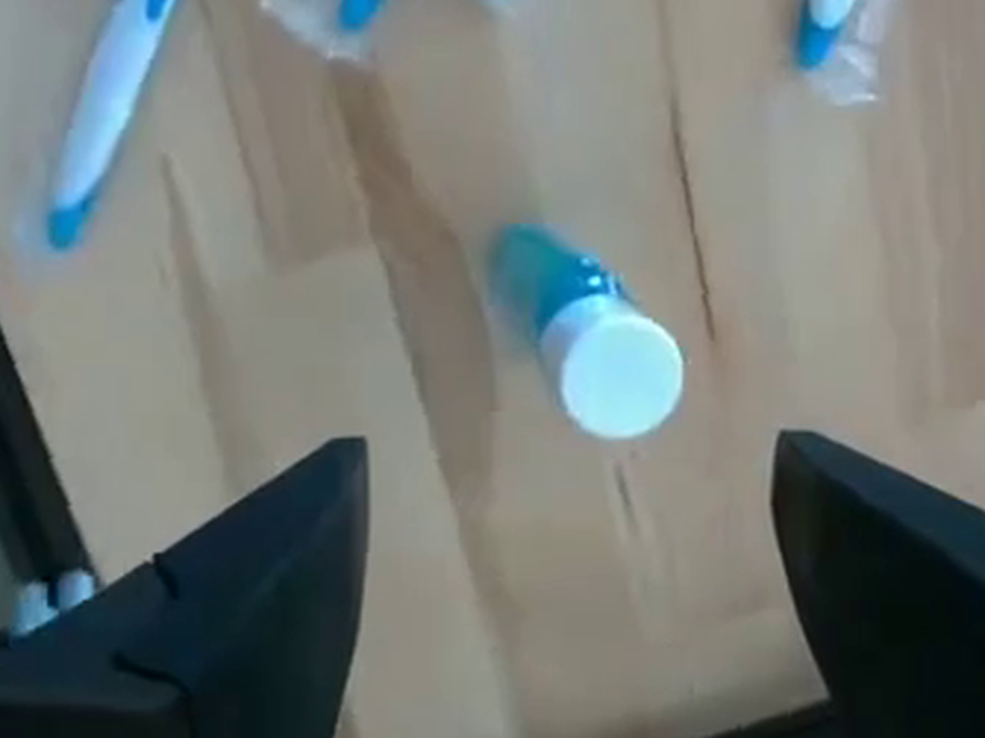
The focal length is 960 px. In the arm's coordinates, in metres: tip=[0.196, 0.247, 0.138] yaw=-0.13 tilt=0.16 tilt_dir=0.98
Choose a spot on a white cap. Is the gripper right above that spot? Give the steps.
White cap: at (589, 345)
Spot straight below the gripper: (500, 277)
Offset right in the image: about 0.011 m
Offset up in the image: about 0.000 m
Image right, in the arm's axes = (cos(yaw), sin(yaw)) = (cos(-0.13), sin(-0.13)) = (0.992, -0.130)
Image up, in the arm's axes = (-sin(yaw), cos(yaw)) = (0.130, 0.992)
Move = offset right * image right + offset up * image up = 0.011 * (0.992, -0.130) + 0.000 * (0.130, 0.992) = (0.011, -0.001) m
Target = tip + move = (0.196, 0.247) + (0.011, -0.001) = (0.207, 0.246) m
Length of the move = sqrt(0.011^2 + (-0.001)^2) = 0.011 m
Lined up (within 0.02 m)? 0.011 < 0.02, so yes
